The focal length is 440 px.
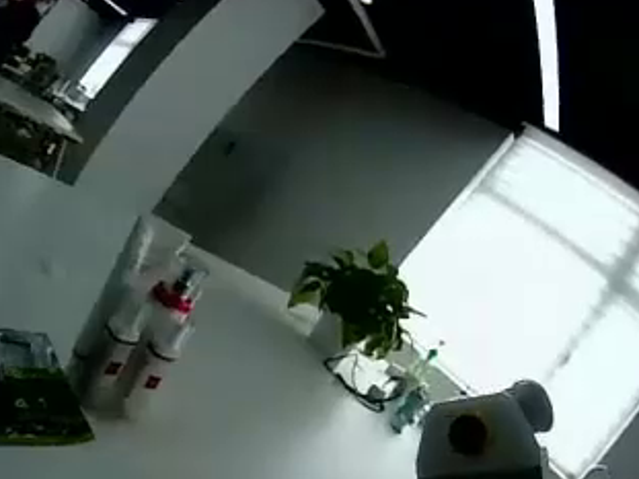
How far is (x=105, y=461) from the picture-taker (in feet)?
0.989

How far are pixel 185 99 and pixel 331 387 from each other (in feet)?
7.995

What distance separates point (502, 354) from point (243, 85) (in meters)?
2.537

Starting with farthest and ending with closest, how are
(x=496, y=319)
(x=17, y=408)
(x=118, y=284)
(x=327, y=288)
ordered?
(x=496, y=319) > (x=327, y=288) > (x=118, y=284) > (x=17, y=408)

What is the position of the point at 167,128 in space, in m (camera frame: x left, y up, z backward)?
(1.031, 0.813, -2.826)

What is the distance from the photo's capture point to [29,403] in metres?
0.294

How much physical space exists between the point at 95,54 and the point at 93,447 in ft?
21.906

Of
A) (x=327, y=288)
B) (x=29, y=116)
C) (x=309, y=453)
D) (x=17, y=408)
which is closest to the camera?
(x=17, y=408)

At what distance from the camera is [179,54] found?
2.580 m

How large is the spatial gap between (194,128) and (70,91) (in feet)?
10.458

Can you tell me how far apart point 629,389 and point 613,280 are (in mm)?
684

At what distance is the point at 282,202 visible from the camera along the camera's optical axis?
3345 millimetres

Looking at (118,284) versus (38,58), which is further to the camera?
(38,58)

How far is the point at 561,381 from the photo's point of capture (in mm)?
2178

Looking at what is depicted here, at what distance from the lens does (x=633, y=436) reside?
1.847 meters

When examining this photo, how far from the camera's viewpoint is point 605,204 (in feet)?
8.053

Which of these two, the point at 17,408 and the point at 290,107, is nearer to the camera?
the point at 17,408

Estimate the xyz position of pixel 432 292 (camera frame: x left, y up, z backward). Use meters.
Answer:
(-0.721, -0.327, -2.701)

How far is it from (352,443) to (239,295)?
2.049 ft

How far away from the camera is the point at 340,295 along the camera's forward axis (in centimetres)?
125.6

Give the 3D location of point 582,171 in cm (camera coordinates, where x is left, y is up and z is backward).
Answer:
(-176.5, 58.0, -259.9)

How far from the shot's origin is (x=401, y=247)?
9.397ft

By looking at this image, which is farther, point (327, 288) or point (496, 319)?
point (496, 319)
